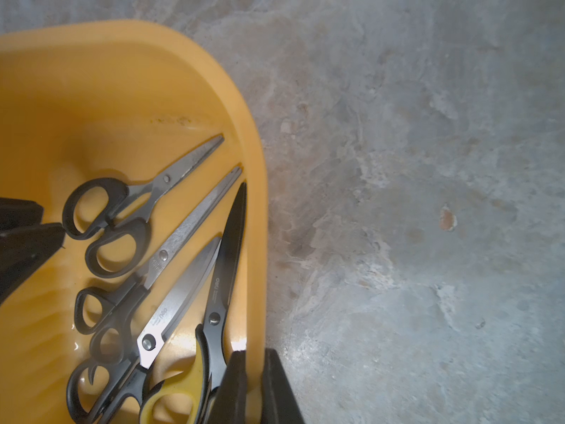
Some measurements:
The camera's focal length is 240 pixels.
Q: Which is the closer of the two, point 241,381 or point 216,27?
A: Point 241,381.
Q: Distance of point 480,119 from the lens? (in cm)
A: Approximately 12.8 cm.
Q: Looking at this photo, is point 475,129 or point 70,283 farther from where the picture was taken?
A: Point 70,283.
Q: Could you tell me how far apart point 221,258 and point 70,283 really are? (in cm)
A: Approximately 11.5 cm.
Q: Checking: how far is point 480,119 from point 481,382? (in cm)
A: Approximately 12.7 cm.
Q: Guess how far point 481,382 is from the lens. (in cm)
A: Approximately 13.9 cm.
Q: what is distance between point 216,27 and point 241,381
(in cm)
A: Approximately 16.0 cm.
